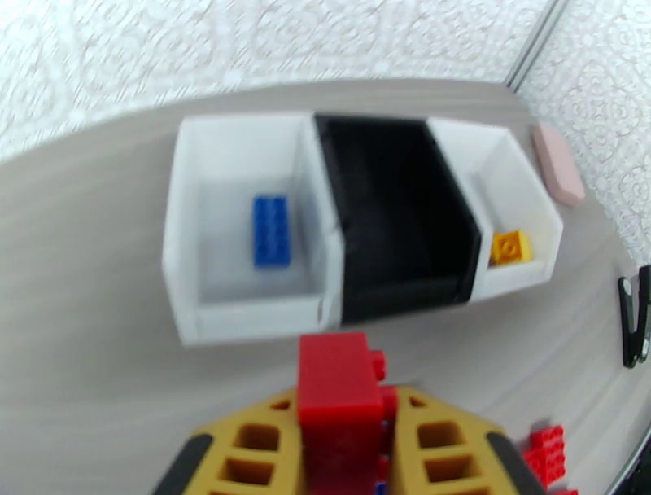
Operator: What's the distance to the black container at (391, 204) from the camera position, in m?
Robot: 0.355 m or so.
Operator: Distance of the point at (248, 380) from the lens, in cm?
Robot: The camera is 24.0 cm from the point at (248, 380).
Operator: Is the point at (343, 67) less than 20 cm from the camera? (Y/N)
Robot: N.
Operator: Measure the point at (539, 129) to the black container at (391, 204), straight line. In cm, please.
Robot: roughly 36.2 cm
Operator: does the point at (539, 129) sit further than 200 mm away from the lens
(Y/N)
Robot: Y.
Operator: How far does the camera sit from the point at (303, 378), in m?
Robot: Around 0.076 m.
